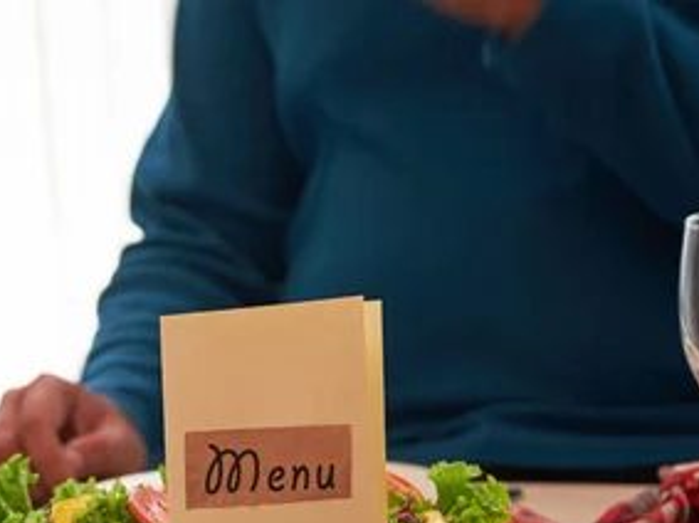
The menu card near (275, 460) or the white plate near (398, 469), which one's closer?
The menu card
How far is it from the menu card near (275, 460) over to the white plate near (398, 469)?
0.48 m
